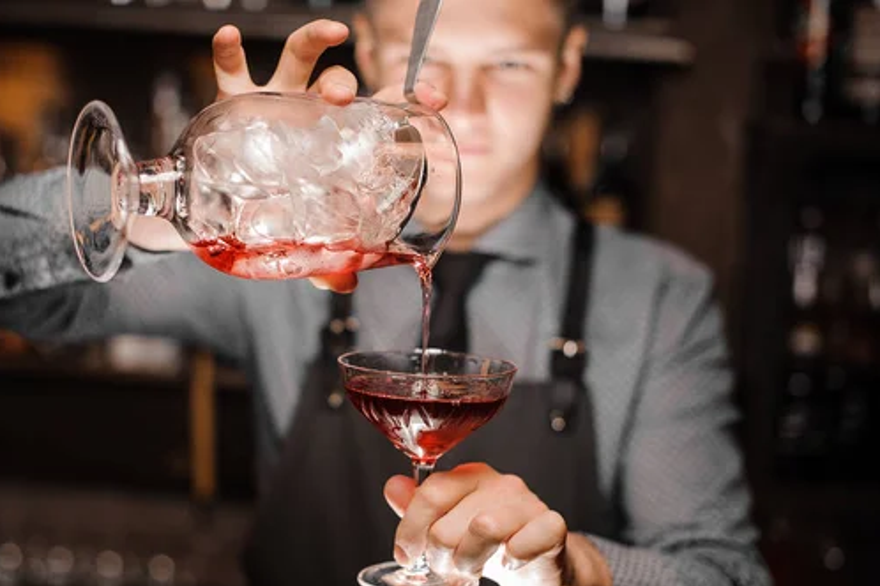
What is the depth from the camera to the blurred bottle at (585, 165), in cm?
265.8
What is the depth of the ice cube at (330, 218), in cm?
96.6
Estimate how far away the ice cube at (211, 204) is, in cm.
97.7
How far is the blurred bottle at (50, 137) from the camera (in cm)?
280.9
